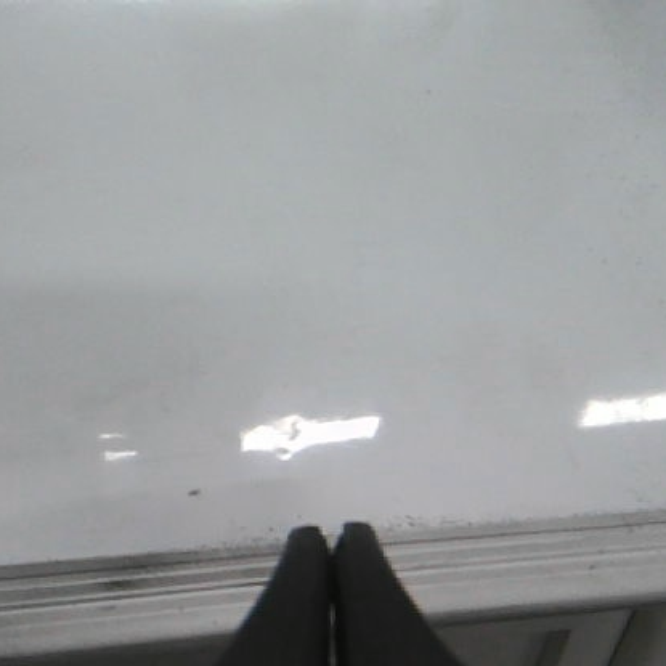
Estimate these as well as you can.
fingertips—the whiteboard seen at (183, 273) distance?
[1] 0.098m
[2] 0.342m
[3] 0.638m
[4] 0.183m
1
